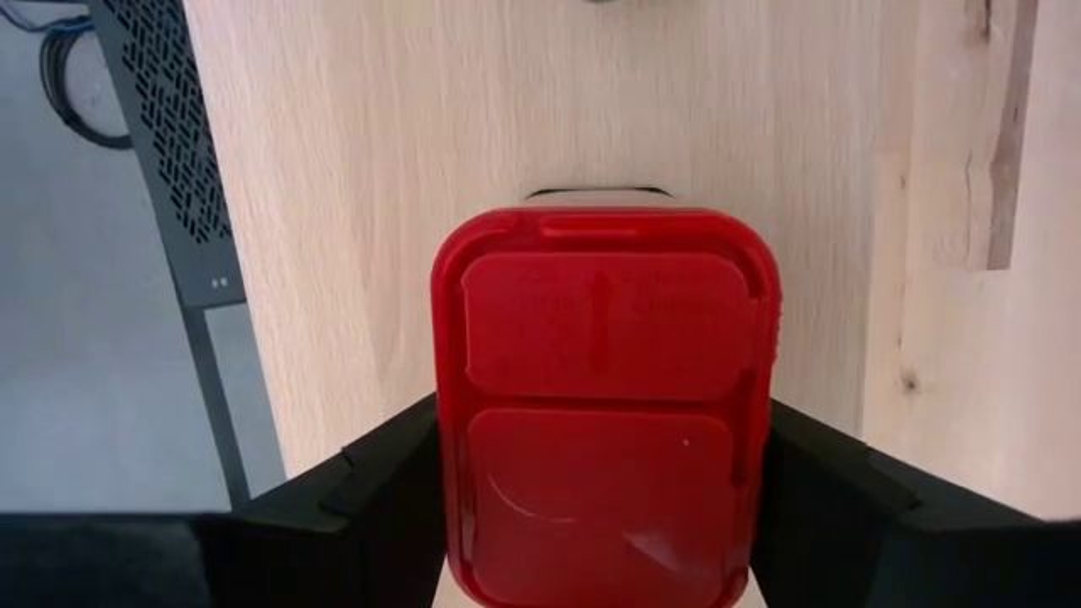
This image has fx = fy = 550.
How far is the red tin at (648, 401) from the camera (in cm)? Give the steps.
Actual size ≈ 4.7 cm
Opposite edges: (438, 401), (769, 401)
Apparent size = 769 - 438 = 331 px
Depth = focal length × actual size / apparent size = 550 × 4.7 / 331 = 7.8 cm
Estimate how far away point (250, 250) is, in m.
0.186
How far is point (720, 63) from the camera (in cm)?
13.6
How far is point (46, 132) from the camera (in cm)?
126.8
